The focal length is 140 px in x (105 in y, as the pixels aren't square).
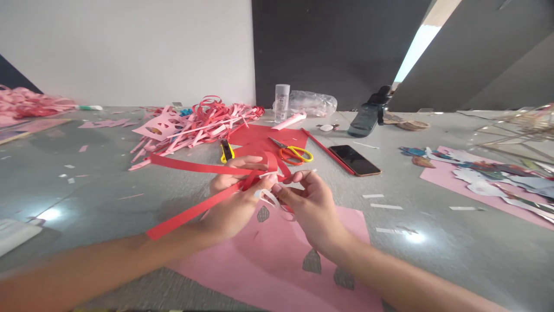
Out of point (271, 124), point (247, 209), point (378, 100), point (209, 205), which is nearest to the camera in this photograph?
point (209, 205)

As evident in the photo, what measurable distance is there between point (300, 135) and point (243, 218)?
1.475ft

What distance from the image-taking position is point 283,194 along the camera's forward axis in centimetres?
20.4

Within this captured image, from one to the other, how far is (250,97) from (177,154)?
61.5 cm

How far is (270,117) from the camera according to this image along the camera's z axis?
711 mm

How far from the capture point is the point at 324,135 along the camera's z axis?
1.846 feet

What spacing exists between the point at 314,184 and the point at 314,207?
0.048 meters

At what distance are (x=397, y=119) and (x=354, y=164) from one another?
1.484 feet

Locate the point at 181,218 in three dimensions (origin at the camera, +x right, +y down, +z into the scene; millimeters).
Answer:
(-100, 88, 145)

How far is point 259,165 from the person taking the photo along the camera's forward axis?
21.5cm

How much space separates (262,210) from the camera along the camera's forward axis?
27.7 centimetres

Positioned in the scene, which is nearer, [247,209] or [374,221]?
[247,209]

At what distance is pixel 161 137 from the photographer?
492 millimetres

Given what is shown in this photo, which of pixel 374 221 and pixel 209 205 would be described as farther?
pixel 374 221

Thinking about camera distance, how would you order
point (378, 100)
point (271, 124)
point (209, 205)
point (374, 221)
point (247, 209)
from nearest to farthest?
point (209, 205) → point (247, 209) → point (374, 221) → point (378, 100) → point (271, 124)

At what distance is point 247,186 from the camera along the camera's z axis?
0.206 metres

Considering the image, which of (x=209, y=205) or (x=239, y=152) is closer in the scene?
(x=209, y=205)

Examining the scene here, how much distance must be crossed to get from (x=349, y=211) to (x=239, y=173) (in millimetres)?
250

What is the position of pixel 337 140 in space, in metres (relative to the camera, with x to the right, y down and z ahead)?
(0.238, -0.083, 0.528)

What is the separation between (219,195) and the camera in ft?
0.573

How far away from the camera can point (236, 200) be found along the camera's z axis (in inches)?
7.10

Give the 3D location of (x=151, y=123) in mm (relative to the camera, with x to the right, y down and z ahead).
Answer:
(-468, -166, 512)

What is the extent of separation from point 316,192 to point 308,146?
312mm
